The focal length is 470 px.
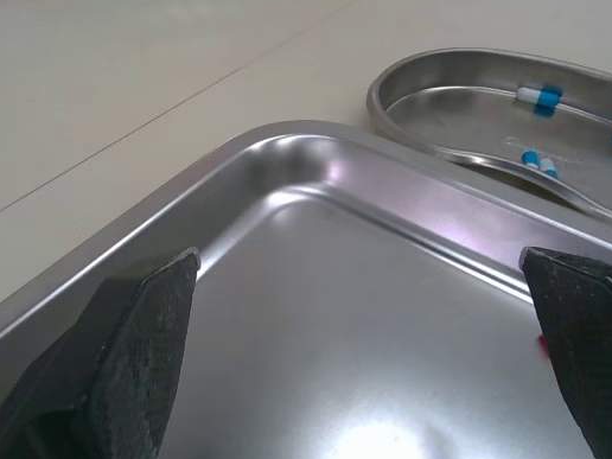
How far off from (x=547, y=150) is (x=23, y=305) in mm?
251

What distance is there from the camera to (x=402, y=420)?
0.151 meters

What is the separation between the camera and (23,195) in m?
0.233

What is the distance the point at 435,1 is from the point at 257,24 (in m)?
0.158

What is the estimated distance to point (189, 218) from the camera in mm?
198

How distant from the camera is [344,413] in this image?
15.4 centimetres

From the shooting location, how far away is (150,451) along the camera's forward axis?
74mm

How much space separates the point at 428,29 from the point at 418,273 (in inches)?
9.58

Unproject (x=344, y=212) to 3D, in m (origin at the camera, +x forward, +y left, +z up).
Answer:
(0.212, -0.018, 0.008)

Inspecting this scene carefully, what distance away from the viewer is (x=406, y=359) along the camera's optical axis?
0.547 ft

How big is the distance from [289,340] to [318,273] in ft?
0.112

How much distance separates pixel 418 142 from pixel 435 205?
3.6cm

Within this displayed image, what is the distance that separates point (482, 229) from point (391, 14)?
0.258m

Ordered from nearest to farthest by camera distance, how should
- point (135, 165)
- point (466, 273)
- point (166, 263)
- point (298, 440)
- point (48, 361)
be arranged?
1. point (48, 361)
2. point (166, 263)
3. point (298, 440)
4. point (466, 273)
5. point (135, 165)

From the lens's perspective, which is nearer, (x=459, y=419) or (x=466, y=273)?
(x=459, y=419)

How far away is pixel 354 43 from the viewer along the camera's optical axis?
1.110ft

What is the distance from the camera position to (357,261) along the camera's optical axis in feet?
0.655

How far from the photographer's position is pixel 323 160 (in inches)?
8.48

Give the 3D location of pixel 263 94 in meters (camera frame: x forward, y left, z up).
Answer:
(0.291, 0.026, 0.085)

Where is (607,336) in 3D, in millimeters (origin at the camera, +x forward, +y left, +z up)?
(71, -48, -17)

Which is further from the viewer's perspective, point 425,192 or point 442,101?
point 442,101

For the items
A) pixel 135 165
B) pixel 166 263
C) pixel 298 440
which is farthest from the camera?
pixel 135 165
